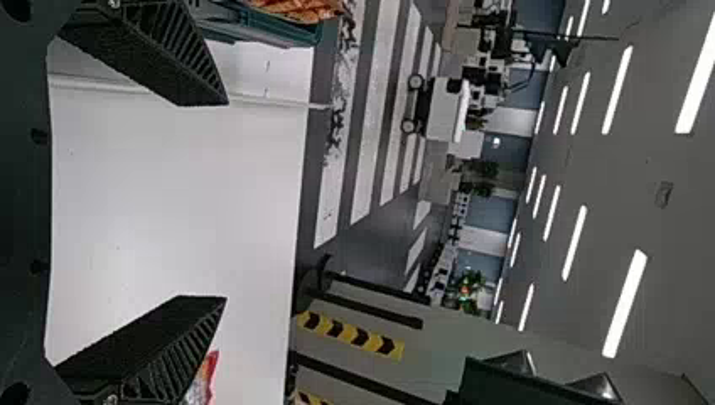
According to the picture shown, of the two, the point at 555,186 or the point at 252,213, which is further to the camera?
the point at 555,186

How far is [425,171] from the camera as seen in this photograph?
6.736 meters

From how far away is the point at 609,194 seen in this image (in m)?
4.843

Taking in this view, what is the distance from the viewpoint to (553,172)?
879.5 centimetres

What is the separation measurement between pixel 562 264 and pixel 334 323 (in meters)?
5.284

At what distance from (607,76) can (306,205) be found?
6144mm

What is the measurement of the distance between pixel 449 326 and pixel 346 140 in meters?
1.675

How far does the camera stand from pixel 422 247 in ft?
29.674

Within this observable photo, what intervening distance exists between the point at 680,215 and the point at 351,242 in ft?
9.397

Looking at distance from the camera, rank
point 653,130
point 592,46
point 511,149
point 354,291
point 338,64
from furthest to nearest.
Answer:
point 511,149, point 592,46, point 653,130, point 354,291, point 338,64

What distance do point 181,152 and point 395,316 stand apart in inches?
87.97

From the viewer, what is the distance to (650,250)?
345.5cm

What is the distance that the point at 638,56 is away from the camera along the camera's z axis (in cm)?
487.4

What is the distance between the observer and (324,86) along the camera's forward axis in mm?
2373

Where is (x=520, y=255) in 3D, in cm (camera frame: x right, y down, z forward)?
(487.6, 164.9, 1094.1)

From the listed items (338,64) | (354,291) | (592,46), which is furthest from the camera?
(592,46)

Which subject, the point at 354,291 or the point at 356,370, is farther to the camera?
the point at 354,291

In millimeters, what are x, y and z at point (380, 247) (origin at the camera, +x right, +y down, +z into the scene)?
(293, 604, 4764)

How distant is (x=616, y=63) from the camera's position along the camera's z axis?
225.98 inches

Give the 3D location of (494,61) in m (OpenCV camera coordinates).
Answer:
(3.396, -3.450, 9.010)

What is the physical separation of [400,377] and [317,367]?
0.960 metres

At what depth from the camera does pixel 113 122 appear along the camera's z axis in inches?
13.33
